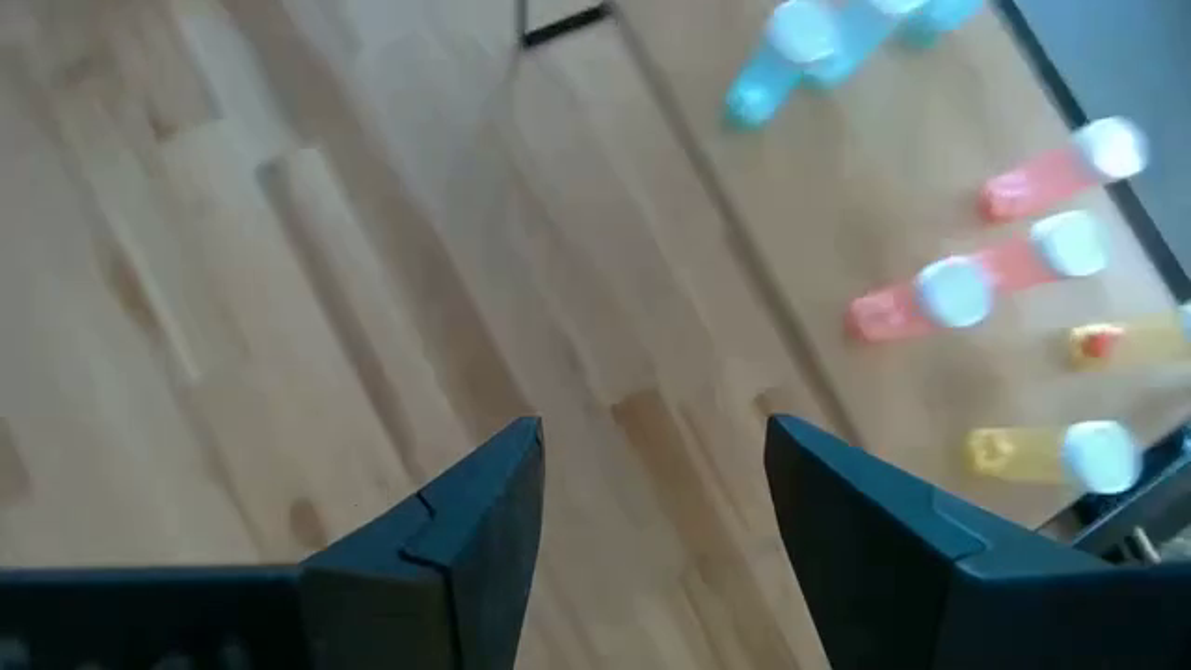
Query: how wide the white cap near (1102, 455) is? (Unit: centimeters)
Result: 2.9 cm
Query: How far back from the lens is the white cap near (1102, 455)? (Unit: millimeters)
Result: 227 mm
